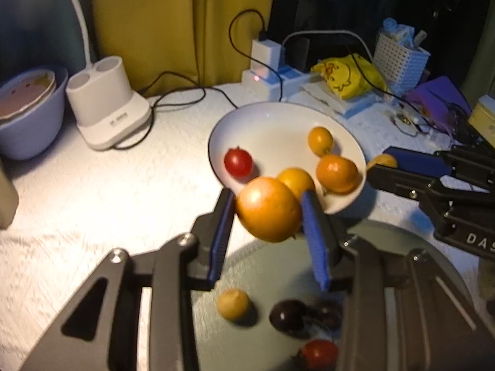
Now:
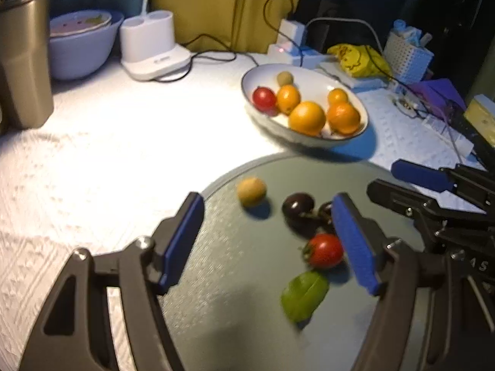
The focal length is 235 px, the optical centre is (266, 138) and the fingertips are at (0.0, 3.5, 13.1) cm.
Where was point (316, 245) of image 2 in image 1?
[310, 354]
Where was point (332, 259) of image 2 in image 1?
[328, 364]
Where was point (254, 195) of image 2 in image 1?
[236, 314]
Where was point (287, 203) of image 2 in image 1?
[274, 313]
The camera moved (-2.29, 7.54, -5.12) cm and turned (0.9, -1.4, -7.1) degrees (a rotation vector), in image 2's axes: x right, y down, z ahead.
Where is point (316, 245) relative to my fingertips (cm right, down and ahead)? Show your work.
Same point in image 1: (310, 354)
Lens distortion: too large to triangulate
Depth by eye ≈ 14.9 cm
Right of the camera ≈ 3.5 cm
Down from the camera ≈ 7.5 cm
From the fingertips = (right, down, depth) - fingertips = (3.5, 7.5, 14.9) - (0.0, 3.5, 13.1) = (3.5, 4.0, 1.8) cm
If I closed now, would that point be between the fingertips? no
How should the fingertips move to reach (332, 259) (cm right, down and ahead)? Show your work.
Same point in image 1: (328, 364)
Lens distortion: too large to triangulate
Depth by eye ≈ 14.3 cm
Right of the camera ≈ 4.5 cm
Down from the camera ≈ 8.4 cm
From the fingertips = (right, down, depth) - fingertips = (4.5, 8.4, 14.3) - (0.0, 3.5, 13.1) = (4.5, 4.9, 1.2) cm
If I closed now, would that point be between the fingertips? no
